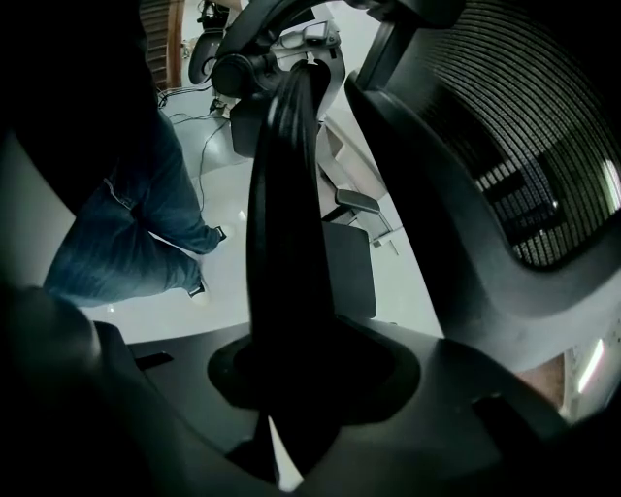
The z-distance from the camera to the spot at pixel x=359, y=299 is 26.0 inches.
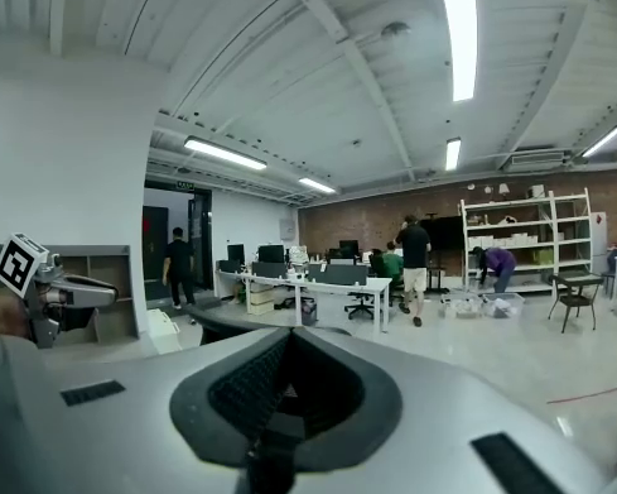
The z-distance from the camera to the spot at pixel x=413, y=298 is 138.0 inches.
